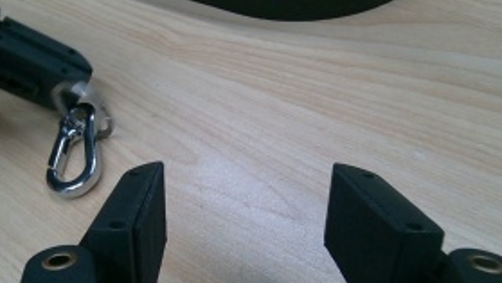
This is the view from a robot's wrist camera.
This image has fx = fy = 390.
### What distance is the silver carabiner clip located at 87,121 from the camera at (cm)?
17.1

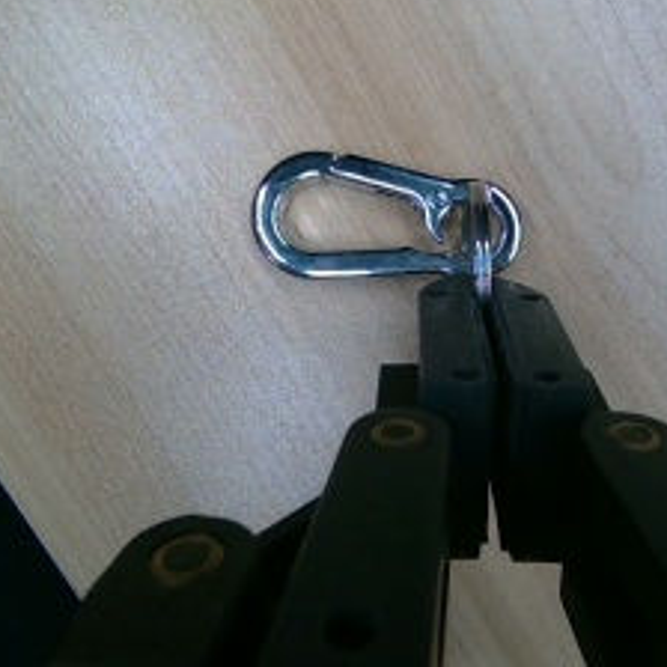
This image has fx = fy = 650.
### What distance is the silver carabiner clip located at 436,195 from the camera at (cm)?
11.5

